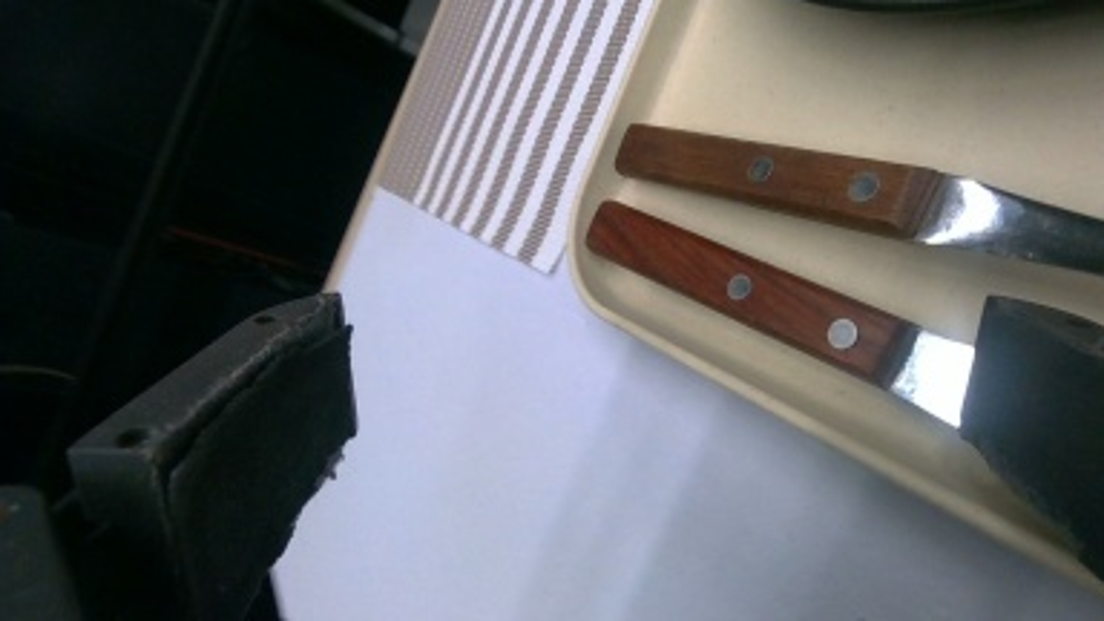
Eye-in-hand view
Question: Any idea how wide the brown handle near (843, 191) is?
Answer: Close to 13 millimeters.

